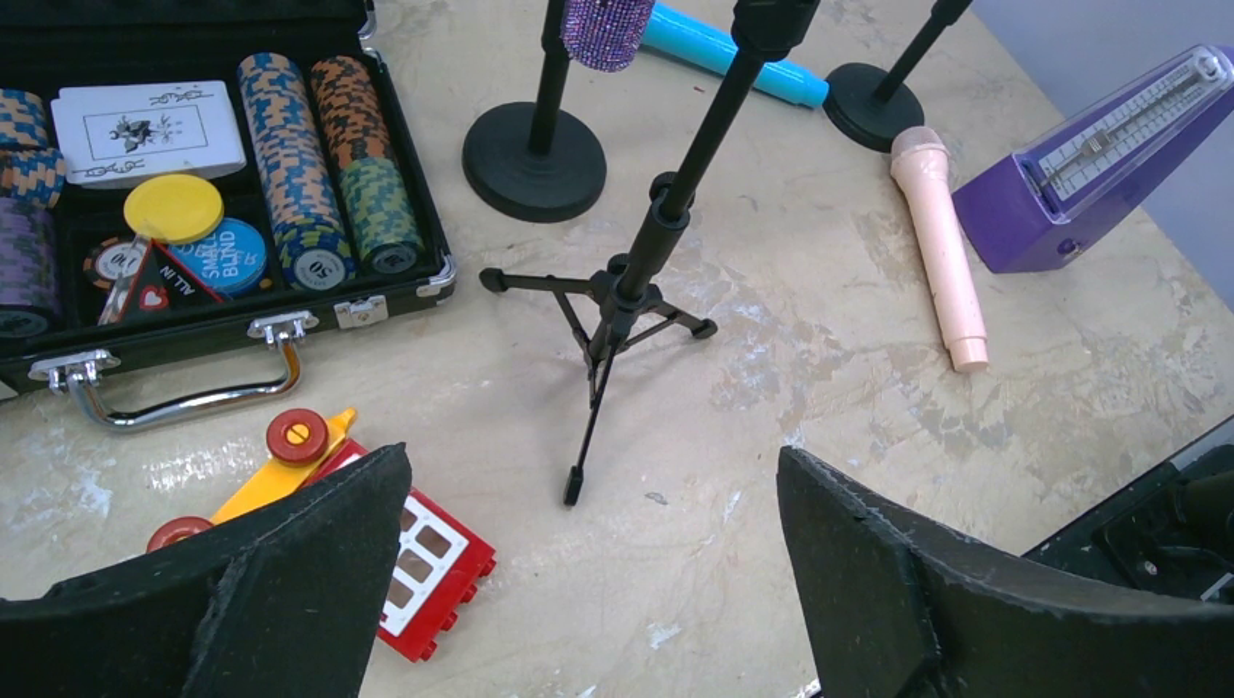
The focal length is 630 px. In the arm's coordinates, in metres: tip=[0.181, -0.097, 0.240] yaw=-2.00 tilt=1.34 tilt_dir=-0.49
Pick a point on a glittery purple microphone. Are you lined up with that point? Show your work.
Glittery purple microphone: pixel (597, 35)
Spot straight below the gripper: (506, 589)
Error right in the image ≈ 0.005 m
Error up in the image ≈ 0.212 m
Image right, in the arm's axes = (cos(yaw), sin(yaw)) = (cos(-2.00), sin(-2.00)) = (-0.416, -0.909)
Image up, in the arm's axes = (-sin(yaw), cos(yaw)) = (0.909, -0.416)
Move = error right × image right + error up × image up = 0.005 × (-0.416, -0.909) + 0.212 × (0.909, -0.416) = (0.191, -0.093) m
New position = tip + move = (0.181, -0.097) + (0.191, -0.093) = (0.372, -0.190) m
Distance to move = √(0.191² + (-0.093)²) = 0.212 m
Lined up (within 0.02 m)? 0.212 ≥ 0.02, so no
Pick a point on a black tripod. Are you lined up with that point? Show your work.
Black tripod: pixel (623, 304)
Spot straight below the gripper: (506, 589)
Error right in the image ≈ 0.042 m
Error up in the image ≈ 0.132 m
Image right, in the arm's axes = (cos(yaw), sin(yaw)) = (cos(-2.00), sin(-2.00)) = (-0.416, -0.909)
Image up, in the arm's axes = (-sin(yaw), cos(yaw)) = (0.909, -0.416)
Move = error right × image right + error up × image up = 0.042 × (-0.416, -0.909) + 0.132 × (0.909, -0.416) = (0.103, -0.093) m
New position = tip + move = (0.181, -0.097) + (0.103, -0.093) = (0.284, -0.190) m
Distance to move = √(0.103² + (-0.093)²) = 0.139 m
Lined up (within 0.02 m)? 0.139 ≥ 0.02, so no
